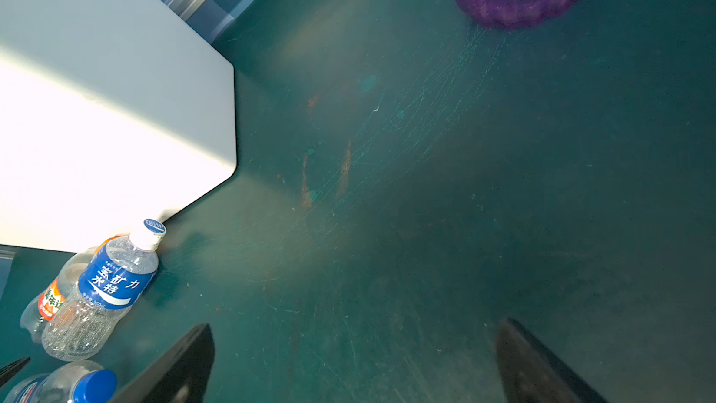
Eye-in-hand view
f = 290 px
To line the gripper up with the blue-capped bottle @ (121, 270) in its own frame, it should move 9.3 inches to the left and 5.6 inches down.
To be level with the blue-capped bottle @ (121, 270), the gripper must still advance 7.0 inches.
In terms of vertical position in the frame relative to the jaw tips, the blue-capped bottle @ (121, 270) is further up.
